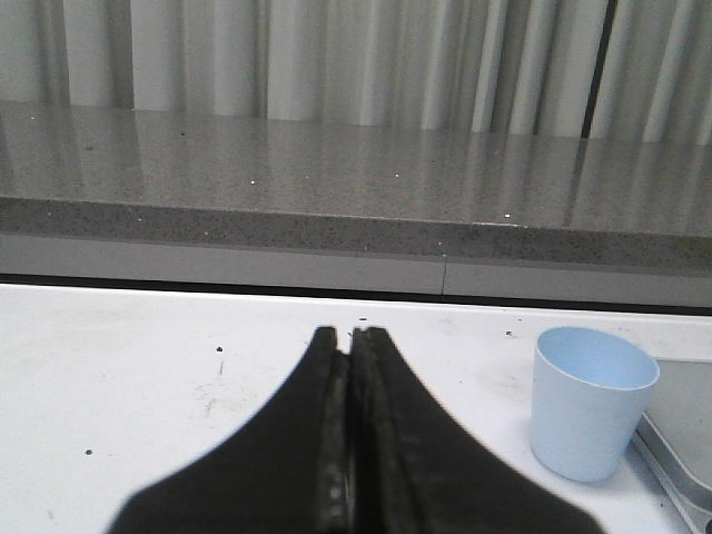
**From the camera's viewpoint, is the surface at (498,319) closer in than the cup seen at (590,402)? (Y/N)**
N

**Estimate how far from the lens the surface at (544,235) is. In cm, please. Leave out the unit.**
57.0

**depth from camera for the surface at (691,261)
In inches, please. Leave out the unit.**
22.9

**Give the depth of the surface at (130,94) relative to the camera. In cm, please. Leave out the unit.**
107.2

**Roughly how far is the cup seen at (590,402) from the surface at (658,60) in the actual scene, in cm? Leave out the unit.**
98.0

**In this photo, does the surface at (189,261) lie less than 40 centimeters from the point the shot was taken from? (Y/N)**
N

